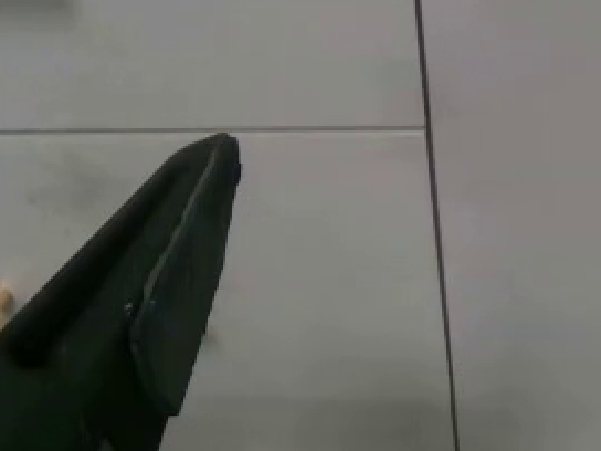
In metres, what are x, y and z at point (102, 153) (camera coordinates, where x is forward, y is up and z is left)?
(0.362, 0.034, 0.089)

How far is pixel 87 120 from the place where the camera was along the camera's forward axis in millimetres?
349

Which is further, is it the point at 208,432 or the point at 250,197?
the point at 208,432

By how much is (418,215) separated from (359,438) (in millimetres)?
239

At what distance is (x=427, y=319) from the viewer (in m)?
0.421

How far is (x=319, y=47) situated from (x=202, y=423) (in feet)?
1.095

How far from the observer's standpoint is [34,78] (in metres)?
0.335

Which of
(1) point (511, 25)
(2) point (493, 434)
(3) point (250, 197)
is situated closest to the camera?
(1) point (511, 25)

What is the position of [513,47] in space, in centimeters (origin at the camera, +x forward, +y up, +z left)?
(28.1, 7.3, -8.6)

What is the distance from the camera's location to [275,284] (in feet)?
1.366

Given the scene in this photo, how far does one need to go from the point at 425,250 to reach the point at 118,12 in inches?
7.29

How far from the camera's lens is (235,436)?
1.825 feet

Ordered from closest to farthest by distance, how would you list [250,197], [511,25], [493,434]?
[511,25] → [250,197] → [493,434]

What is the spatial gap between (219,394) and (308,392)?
60 mm

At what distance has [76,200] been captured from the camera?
389 mm

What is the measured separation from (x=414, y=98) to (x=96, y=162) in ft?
0.512

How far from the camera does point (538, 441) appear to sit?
20.18 inches

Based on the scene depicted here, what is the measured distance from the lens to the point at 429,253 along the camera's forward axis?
38.0 centimetres

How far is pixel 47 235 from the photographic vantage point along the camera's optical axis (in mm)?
413

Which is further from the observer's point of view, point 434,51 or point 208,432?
point 208,432

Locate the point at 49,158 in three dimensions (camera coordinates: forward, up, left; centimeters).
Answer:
(36.9, 3.3, 11.4)

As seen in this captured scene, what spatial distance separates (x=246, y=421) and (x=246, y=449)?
4.7 centimetres
